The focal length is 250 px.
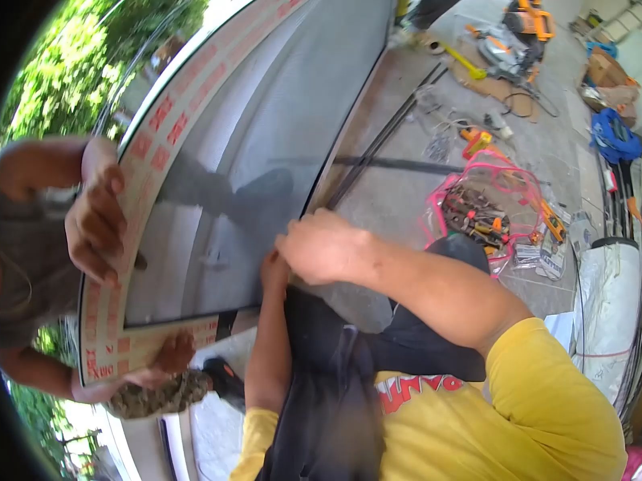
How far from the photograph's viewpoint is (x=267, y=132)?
0.89 m

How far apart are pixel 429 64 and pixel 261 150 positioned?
0.82 metres

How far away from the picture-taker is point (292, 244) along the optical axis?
291 mm

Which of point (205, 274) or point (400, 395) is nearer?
point (400, 395)

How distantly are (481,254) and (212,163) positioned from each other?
2.905 feet

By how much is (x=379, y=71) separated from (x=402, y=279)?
985mm

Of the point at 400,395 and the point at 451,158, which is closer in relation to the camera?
the point at 400,395

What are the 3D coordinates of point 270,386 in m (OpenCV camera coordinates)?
(-0.091, 0.238, 0.349)

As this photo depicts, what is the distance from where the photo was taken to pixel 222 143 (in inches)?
33.18

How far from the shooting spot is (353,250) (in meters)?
0.25

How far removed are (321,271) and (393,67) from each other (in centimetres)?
99.9

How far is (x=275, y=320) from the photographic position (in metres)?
0.47

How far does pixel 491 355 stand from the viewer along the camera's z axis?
20.9 cm

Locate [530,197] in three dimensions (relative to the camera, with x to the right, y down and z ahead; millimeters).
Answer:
(607, -132, 522)

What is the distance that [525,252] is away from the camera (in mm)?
615

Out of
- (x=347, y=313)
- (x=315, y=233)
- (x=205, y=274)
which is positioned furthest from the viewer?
(x=205, y=274)

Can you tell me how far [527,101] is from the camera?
0.69 meters

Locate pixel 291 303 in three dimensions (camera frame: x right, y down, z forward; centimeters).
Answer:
(-6.9, 13.9, 53.8)

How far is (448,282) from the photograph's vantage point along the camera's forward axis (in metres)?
0.23

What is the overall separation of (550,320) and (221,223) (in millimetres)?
1244

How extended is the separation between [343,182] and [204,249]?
53.3cm

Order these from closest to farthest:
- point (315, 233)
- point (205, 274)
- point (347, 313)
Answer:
point (315, 233), point (347, 313), point (205, 274)

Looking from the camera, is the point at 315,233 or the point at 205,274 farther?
the point at 205,274
